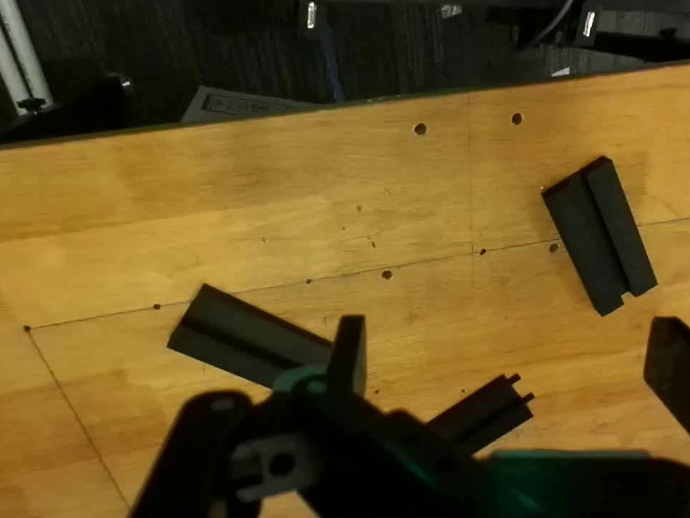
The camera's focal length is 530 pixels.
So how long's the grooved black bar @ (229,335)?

Approximately 110mm

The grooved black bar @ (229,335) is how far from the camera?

Approximately 466mm

